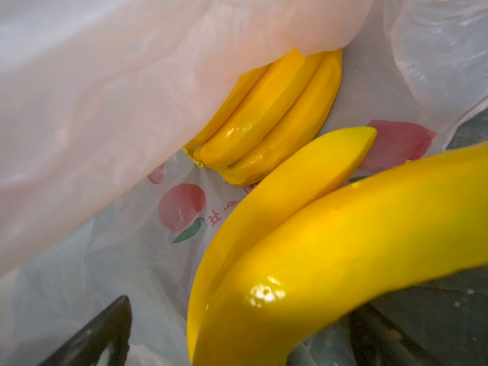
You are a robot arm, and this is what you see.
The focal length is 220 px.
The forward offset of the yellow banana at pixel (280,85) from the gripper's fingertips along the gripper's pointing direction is 11 cm.
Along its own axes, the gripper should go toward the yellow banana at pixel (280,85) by 2 cm right and 7 cm up.
